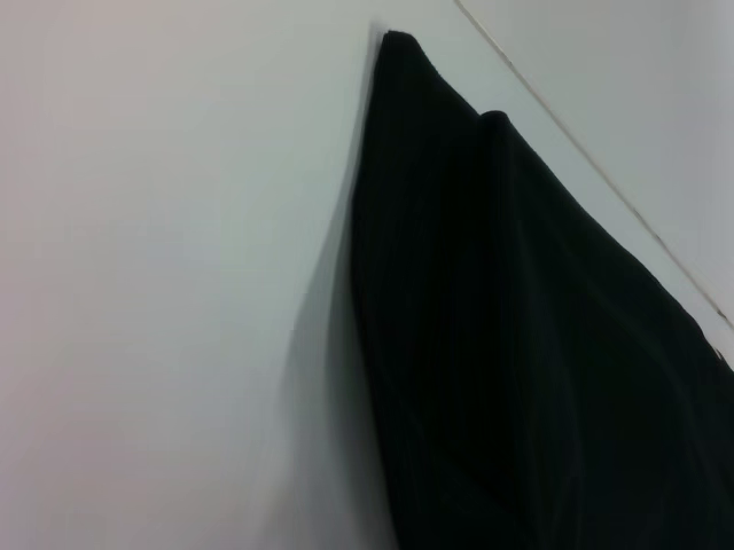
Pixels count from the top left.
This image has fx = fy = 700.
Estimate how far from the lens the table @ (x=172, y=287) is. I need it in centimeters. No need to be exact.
17

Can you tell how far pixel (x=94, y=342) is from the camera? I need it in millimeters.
155

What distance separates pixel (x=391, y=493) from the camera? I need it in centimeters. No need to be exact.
21

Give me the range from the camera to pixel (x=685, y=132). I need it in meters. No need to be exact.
0.53

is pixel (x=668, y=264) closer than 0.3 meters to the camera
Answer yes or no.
No.

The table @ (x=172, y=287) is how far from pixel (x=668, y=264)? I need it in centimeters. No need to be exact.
36

